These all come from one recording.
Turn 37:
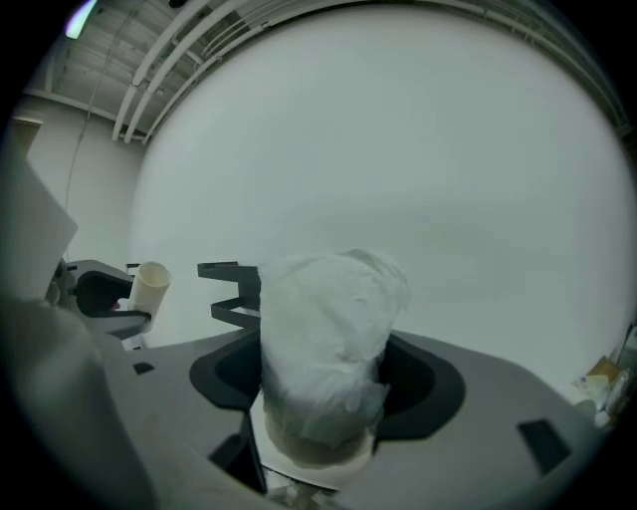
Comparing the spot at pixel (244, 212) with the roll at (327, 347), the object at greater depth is the spot at pixel (244, 212).
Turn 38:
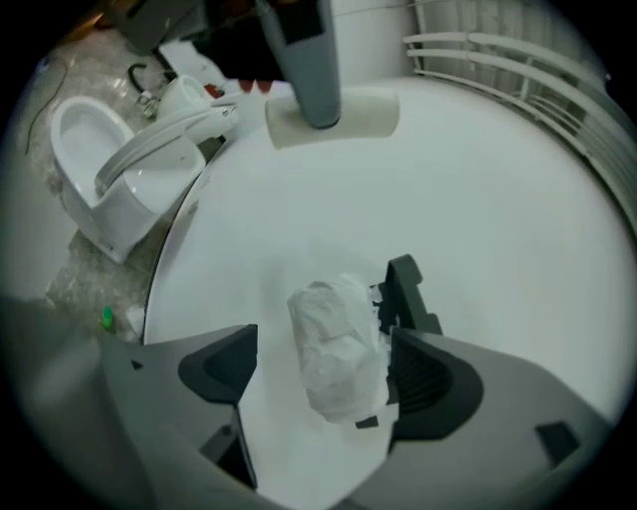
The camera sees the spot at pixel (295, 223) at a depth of 0.318 m.
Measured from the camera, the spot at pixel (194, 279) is 0.360 m away.
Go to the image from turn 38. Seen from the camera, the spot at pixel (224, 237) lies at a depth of 0.390 m.
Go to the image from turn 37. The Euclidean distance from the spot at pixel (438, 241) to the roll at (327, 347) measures 0.209 m.
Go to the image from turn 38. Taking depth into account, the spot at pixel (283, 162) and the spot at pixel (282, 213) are 0.270 m apart.
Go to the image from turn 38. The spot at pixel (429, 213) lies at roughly 0.226 m from the camera.
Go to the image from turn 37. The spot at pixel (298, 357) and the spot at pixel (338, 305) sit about 0.029 m from each other.
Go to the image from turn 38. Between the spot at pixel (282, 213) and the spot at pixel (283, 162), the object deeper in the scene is the spot at pixel (283, 162).
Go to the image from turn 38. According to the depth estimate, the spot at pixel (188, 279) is 0.372 m from the camera.
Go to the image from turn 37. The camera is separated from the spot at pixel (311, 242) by 0.233 m.
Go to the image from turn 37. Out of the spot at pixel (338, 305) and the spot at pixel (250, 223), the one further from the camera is the spot at pixel (250, 223).
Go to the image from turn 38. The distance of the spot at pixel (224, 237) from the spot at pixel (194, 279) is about 0.155 m.
